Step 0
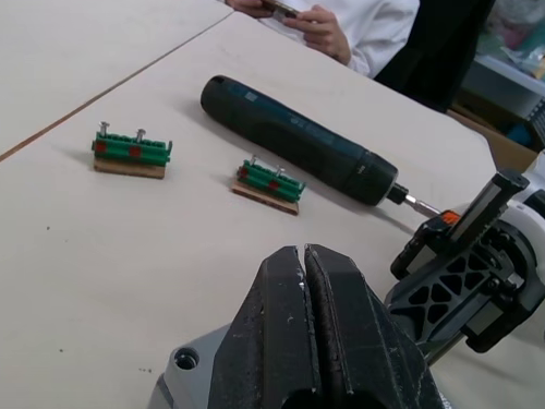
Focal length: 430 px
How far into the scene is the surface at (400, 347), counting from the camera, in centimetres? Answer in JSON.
{"answer_cm": 6.6}
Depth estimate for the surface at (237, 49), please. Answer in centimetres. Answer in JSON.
{"answer_cm": 49.1}
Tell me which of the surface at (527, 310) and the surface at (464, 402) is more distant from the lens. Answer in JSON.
{"answer": "surface at (464, 402)"}
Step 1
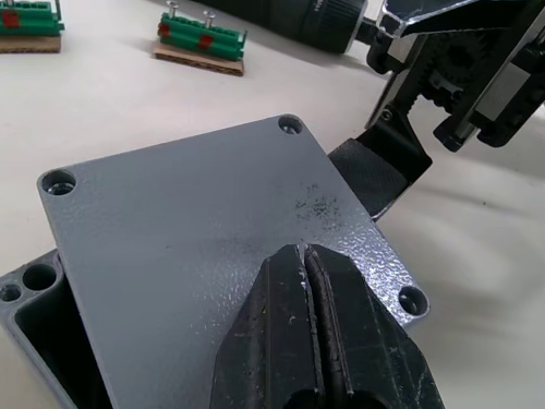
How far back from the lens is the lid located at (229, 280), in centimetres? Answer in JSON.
{"answer_cm": 10.1}
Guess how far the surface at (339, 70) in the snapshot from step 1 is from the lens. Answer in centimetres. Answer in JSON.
{"answer_cm": 27.9}
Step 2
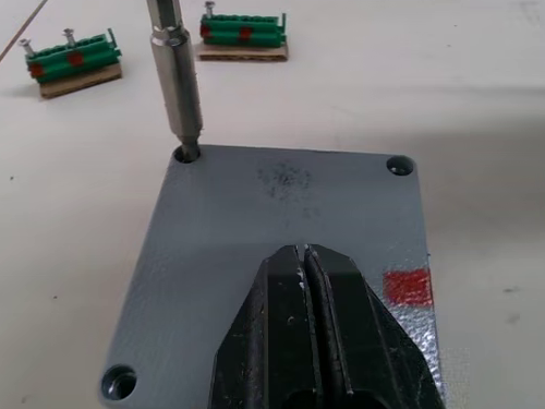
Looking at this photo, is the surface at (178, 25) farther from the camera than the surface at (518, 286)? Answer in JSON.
{"answer": false}
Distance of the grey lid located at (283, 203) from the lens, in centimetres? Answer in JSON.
{"answer_cm": 11.7}
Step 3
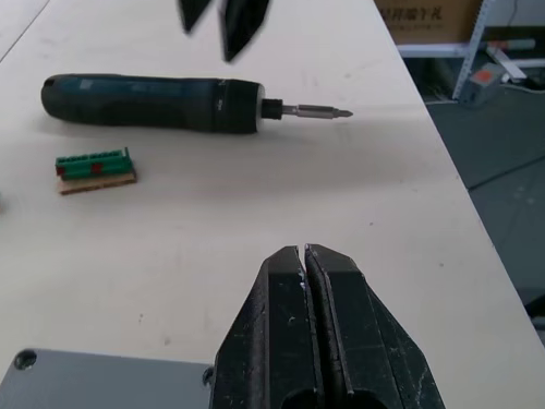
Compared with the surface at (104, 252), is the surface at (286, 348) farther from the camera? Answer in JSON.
{"answer": false}
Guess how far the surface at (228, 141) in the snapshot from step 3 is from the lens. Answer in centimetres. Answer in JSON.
{"answer_cm": 32.7}
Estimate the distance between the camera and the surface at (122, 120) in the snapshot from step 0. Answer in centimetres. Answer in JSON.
{"answer_cm": 30.4}
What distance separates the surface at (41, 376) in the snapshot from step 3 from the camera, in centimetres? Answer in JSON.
{"answer_cm": 13.9}
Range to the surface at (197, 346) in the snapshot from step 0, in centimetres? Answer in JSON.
{"answer_cm": 14.3}
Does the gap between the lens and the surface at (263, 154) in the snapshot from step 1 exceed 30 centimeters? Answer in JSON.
{"answer": false}
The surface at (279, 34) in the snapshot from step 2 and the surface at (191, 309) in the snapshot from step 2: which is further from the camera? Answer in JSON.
{"answer": "surface at (279, 34) in the snapshot from step 2"}
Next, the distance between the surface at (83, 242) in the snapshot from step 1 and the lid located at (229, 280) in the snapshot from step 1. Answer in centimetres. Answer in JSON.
{"answer_cm": 3.5}
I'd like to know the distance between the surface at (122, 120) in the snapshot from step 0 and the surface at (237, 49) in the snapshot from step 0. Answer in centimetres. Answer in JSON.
{"answer_cm": 22.9}
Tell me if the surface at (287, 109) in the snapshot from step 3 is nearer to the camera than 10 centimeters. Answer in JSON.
{"answer": false}
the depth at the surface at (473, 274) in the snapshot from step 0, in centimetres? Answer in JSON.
{"answer_cm": 18.7}
